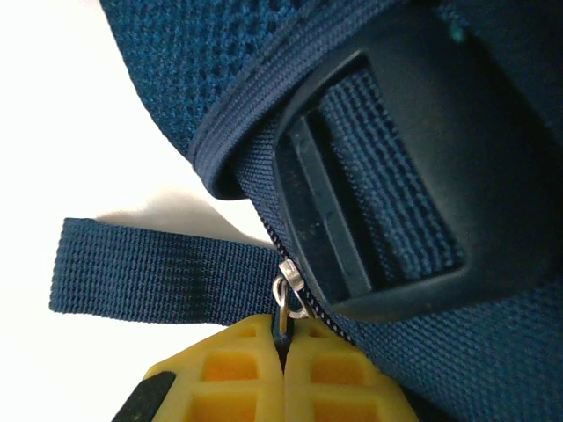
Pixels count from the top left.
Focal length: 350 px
Along the camera's viewing axis, the spot at pixel (213, 264) is 11 cm out.
Seen from the camera, the spot at pixel (381, 379) lies at a depth of 6 cm.
The nearer to the camera, of the spot at pixel (151, 228) and the spot at pixel (324, 333), is the spot at pixel (324, 333).
Along the camera's viewing axis, the spot at pixel (369, 145) is 5 cm out.
In camera coordinates, the spot at pixel (142, 219) has a depth of 12 cm.
The segment joining the spot at pixel (369, 145) and the spot at pixel (151, 228) has a length of 9 cm.
